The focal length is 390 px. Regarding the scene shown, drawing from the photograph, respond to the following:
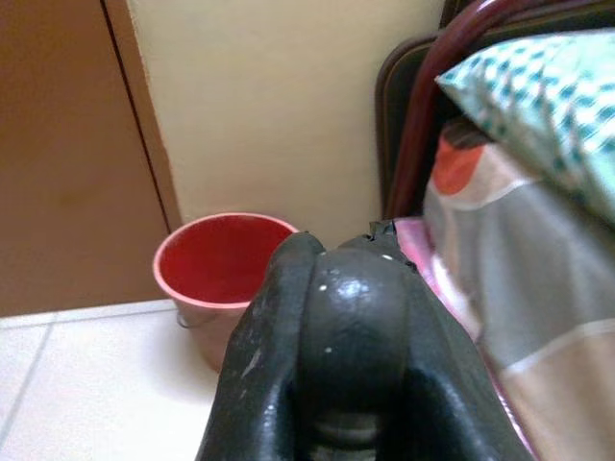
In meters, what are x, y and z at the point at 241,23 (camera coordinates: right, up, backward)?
(-0.113, 0.335, -0.654)

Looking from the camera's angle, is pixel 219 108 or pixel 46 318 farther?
pixel 46 318

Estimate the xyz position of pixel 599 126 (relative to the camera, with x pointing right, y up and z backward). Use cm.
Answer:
(28.5, 9.6, -38.5)

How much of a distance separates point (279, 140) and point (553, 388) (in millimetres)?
607

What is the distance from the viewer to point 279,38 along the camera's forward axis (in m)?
0.676

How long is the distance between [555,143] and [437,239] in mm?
278

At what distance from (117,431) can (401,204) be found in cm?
74.0

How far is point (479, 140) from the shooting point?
56.0 centimetres

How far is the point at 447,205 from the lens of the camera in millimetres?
630

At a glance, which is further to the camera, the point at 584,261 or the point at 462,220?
the point at 462,220

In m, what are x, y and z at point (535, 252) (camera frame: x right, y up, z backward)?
(0.260, -0.032, -0.450)

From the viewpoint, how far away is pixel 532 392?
0.450 meters

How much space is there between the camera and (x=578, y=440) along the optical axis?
39.7cm

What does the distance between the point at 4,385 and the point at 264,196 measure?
72.2cm

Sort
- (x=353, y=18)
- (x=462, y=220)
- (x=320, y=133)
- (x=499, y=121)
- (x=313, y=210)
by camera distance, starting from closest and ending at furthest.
1. (x=499, y=121)
2. (x=462, y=220)
3. (x=353, y=18)
4. (x=320, y=133)
5. (x=313, y=210)

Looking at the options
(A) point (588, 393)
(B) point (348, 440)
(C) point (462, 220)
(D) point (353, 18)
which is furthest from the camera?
(D) point (353, 18)

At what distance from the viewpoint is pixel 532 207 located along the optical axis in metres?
0.458

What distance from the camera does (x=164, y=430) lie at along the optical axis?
0.799 meters

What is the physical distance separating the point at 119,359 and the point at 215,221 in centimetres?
40.9

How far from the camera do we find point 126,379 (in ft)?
2.893

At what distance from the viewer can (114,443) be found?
2.564 feet

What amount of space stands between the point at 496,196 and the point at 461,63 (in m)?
0.213

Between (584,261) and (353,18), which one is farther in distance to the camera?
(353,18)
